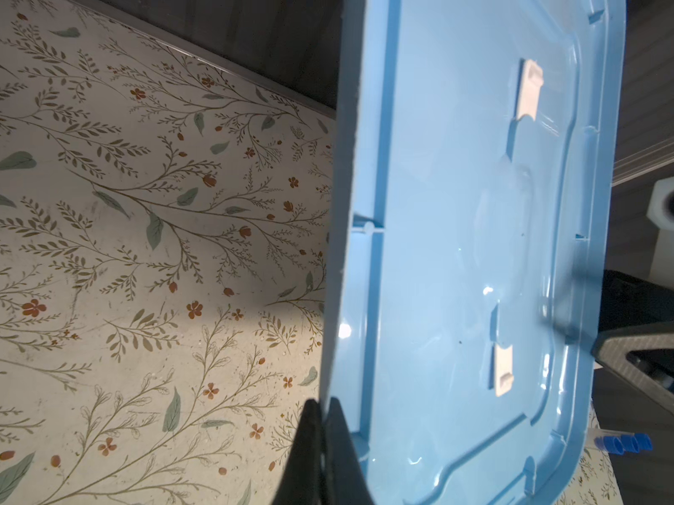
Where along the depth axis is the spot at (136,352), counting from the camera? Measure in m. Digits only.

0.257

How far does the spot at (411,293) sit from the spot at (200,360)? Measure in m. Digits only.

0.253

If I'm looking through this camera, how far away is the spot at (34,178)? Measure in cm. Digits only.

25.4

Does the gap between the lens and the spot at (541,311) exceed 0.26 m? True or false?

False

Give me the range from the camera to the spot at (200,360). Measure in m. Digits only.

0.283

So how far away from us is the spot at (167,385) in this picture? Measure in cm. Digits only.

26.2

